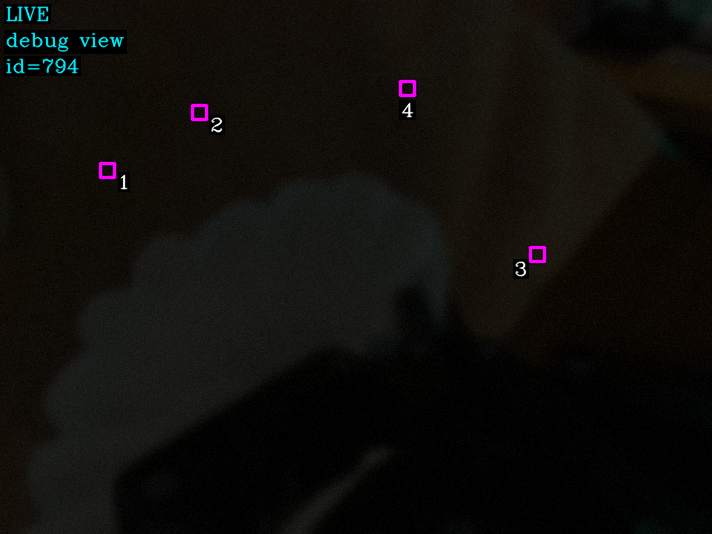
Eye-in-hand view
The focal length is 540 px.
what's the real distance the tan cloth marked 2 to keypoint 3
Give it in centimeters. Roughly 13.7 centimeters
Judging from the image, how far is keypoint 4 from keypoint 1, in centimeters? Roughly 11.2 centimeters
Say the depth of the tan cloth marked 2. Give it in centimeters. Roughly 19.1 centimeters
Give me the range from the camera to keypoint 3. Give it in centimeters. Roughly 21.4 centimeters
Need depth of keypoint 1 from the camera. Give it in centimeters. Roughly 18.2 centimeters
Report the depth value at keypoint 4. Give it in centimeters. Roughly 20.4 centimeters
